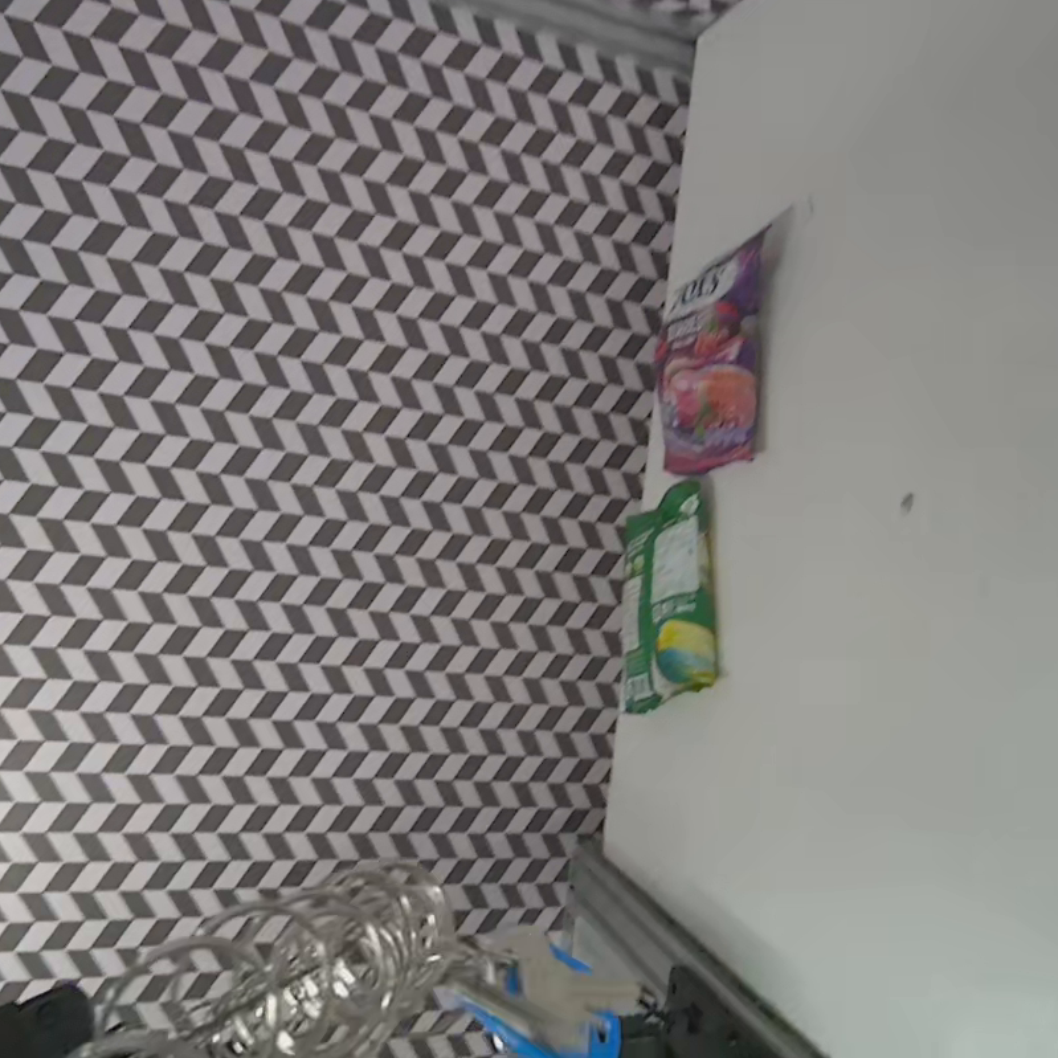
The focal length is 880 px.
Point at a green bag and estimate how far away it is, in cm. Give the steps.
Pixel: (666, 535)
Endpoints: (670, 489), (670, 697)
Size in the image = 697 - 489 = 208 px
True size ~ 15.5 cm
Distance = focal length * true size / size in the image = 880 * 15.5 / 208 = 65.6 cm
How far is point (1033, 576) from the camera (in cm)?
42.2
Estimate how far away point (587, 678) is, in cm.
83.2
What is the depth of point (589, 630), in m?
0.825
